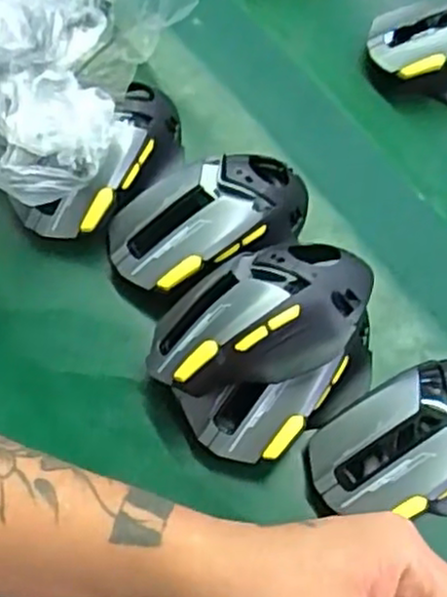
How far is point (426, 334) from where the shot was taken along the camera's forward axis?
1.317 feet

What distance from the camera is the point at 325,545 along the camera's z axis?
285mm

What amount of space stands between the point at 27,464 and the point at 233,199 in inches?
6.94

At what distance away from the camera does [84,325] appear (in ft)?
1.33

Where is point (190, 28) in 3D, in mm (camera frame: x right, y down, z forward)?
(-21, -171, 478)

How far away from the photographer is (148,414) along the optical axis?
380mm

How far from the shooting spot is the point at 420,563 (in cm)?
28.7

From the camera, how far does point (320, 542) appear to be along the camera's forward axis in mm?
287

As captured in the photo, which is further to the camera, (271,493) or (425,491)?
(271,493)

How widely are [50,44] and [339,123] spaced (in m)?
0.18

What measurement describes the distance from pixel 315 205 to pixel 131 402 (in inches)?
6.10

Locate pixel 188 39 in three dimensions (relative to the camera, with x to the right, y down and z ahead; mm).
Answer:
(-22, -164, 475)

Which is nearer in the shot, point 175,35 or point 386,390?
point 386,390

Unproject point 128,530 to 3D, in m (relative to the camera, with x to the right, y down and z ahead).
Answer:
(-0.040, 0.098, 0.297)

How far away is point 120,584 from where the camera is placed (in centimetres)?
29.9

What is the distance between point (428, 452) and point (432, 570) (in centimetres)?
6.3

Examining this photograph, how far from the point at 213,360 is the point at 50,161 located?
0.14 m

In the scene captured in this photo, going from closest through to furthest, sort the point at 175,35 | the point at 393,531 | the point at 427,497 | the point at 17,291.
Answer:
the point at 393,531 < the point at 427,497 < the point at 17,291 < the point at 175,35

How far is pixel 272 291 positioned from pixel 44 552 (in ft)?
0.51

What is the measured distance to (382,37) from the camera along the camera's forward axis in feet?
1.51

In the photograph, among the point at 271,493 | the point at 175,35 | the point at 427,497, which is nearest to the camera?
the point at 427,497

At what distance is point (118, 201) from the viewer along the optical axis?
1.327 ft

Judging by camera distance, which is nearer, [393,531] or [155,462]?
[393,531]
